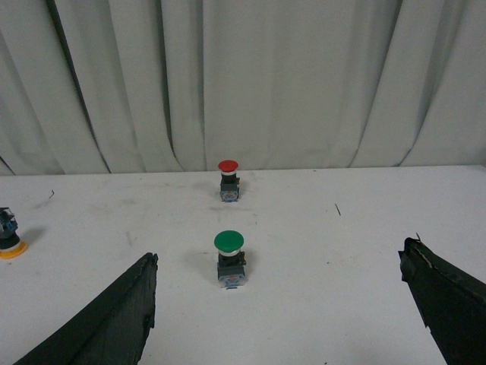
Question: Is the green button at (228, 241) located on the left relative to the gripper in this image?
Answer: yes

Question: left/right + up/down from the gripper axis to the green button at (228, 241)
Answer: 0.027 metres to the left, then 0.183 metres down

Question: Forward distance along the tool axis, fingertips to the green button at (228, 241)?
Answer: 0.221 metres

